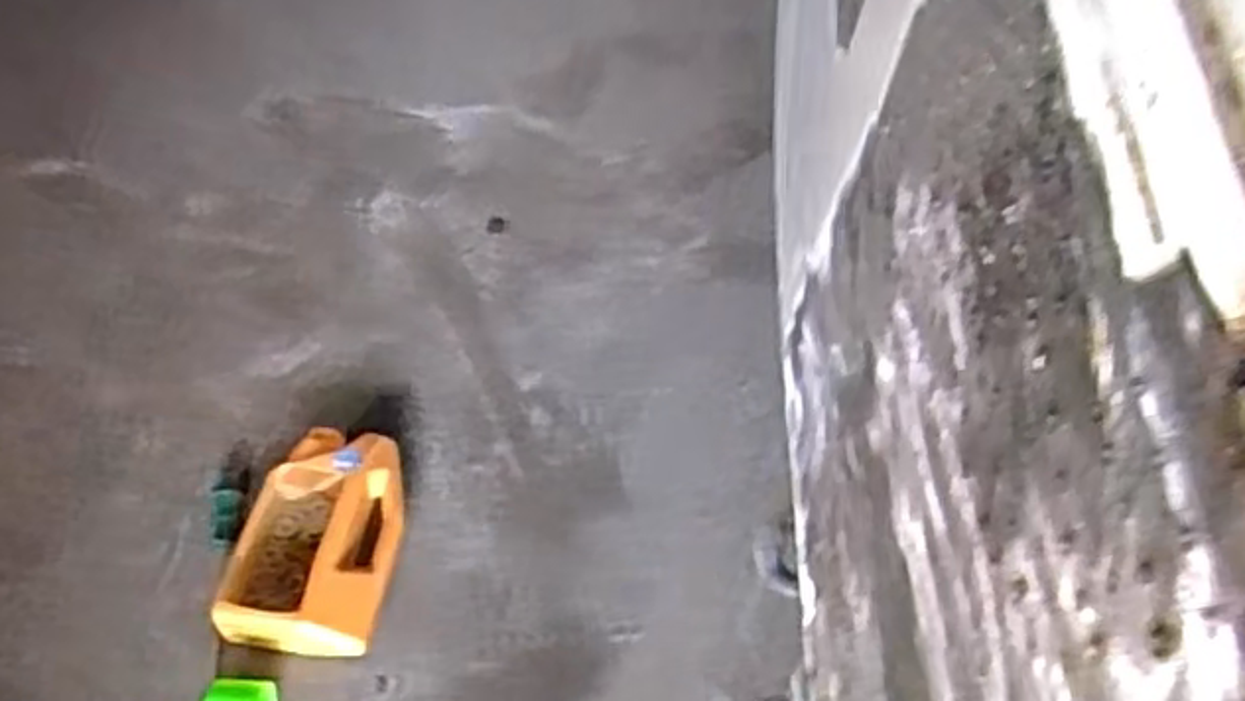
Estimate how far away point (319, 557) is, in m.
1.27
